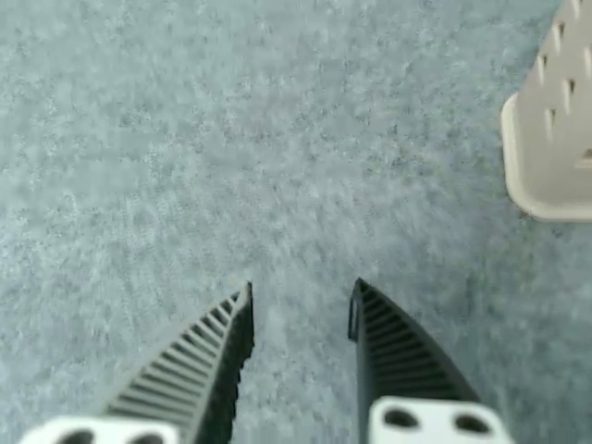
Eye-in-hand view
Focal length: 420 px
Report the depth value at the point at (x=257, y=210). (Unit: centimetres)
around 22.3 cm

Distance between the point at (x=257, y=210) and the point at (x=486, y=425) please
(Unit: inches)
around 6.5 in

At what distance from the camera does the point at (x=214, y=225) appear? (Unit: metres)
around 0.224 m

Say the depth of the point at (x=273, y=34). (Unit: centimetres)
around 27.1 cm

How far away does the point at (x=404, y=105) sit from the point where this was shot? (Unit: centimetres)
around 23.2 cm

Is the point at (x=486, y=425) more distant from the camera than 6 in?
no

